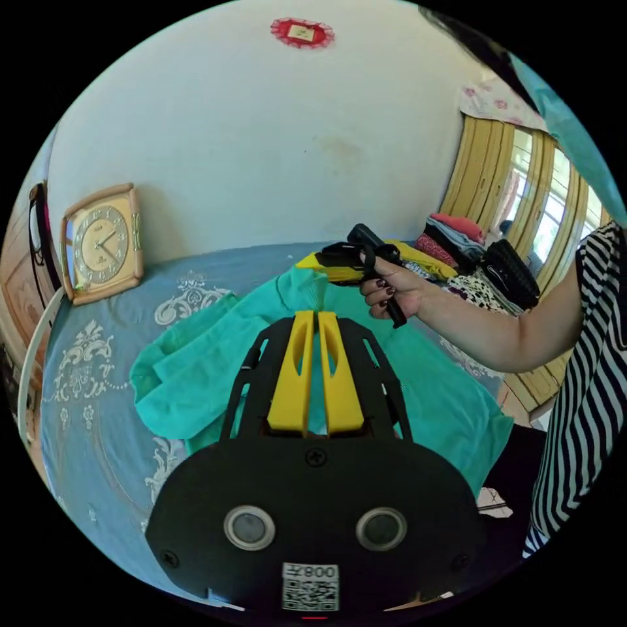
depth offset the point at 429,434 relative to the point at 385,456: 10 inches
closer one (the point at 341,160, the point at 377,226): The point at 341,160
the point at 270,264 depth (from camera): 27 inches
depth to the point at 294,208: 31 inches
the point at 433,255 depth: 44 inches
